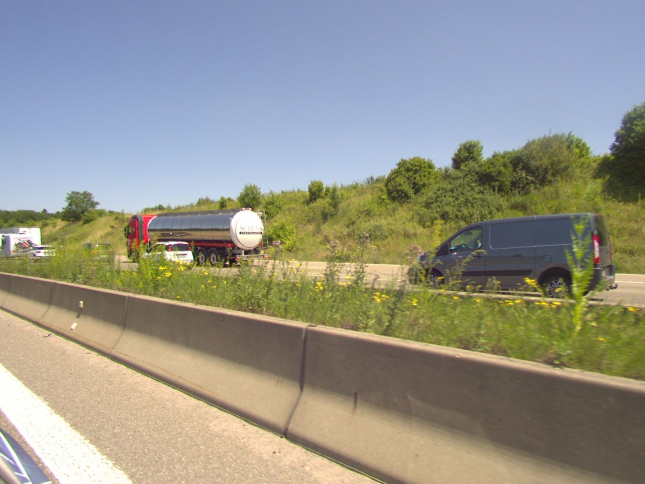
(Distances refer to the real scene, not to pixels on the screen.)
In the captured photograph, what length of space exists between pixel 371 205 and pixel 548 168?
14538 millimetres

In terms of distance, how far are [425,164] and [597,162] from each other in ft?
43.6

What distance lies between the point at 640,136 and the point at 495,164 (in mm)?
8720

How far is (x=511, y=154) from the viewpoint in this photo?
30.6 metres

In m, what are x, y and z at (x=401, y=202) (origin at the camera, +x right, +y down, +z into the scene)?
(6.88, -3.34, 36.01)

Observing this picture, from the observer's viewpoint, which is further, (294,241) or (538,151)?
(294,241)

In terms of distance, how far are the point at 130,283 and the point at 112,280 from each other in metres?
0.38

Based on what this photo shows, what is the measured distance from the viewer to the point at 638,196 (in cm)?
2364

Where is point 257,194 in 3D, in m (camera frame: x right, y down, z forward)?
(-8.31, -6.03, 54.26)

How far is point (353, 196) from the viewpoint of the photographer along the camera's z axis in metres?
42.7

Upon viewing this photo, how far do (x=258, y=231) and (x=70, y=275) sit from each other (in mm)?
15014

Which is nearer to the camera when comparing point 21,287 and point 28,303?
point 28,303

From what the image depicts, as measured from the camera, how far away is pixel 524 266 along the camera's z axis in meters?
9.10

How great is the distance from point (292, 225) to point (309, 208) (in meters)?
2.54

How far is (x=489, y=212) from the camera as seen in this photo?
28.3m

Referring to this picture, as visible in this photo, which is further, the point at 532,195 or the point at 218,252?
the point at 532,195

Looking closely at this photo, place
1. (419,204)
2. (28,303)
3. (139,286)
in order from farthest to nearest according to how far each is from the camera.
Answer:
(419,204) > (28,303) > (139,286)

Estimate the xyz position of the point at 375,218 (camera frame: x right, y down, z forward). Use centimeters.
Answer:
(459, -199, 3567)

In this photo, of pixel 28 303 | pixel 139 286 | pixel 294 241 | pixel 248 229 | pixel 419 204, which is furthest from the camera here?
pixel 294 241

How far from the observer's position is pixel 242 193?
175 ft

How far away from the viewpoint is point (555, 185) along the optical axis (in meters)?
27.2

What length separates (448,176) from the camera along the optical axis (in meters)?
33.2

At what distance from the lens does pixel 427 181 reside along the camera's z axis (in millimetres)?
36122
